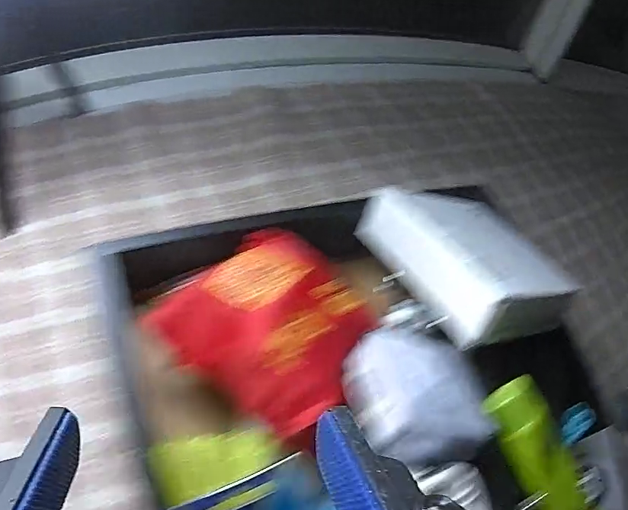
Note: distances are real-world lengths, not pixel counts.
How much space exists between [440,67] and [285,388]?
51.8 centimetres

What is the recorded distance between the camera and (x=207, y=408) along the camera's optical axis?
0.797 ft

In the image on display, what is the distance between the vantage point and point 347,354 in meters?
0.226

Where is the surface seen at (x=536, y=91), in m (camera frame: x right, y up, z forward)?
(0.366, 0.255, 0.655)

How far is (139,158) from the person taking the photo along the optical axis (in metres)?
0.338

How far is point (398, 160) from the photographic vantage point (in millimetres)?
426

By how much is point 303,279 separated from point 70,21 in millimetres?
344

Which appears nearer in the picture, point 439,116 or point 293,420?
point 293,420

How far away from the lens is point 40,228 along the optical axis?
0.913 ft

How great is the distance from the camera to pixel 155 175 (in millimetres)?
333

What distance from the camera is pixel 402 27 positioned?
58.1 centimetres

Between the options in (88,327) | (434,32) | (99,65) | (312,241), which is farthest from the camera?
(434,32)

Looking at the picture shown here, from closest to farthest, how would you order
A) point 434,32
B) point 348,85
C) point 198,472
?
point 198,472 → point 348,85 → point 434,32

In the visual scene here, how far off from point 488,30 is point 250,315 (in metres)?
0.669

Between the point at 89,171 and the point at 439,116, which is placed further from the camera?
the point at 439,116

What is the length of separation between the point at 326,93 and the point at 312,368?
327mm

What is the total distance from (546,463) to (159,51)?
0.476 meters

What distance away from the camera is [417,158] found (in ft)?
1.433

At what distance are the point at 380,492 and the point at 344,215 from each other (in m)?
0.235

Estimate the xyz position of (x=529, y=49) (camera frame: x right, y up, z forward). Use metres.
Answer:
(0.402, 0.360, 0.718)

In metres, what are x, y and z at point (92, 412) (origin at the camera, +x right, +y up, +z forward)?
(-0.119, -0.087, 0.226)

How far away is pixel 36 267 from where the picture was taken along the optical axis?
0.860 feet

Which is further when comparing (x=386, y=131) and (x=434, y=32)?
(x=434, y=32)
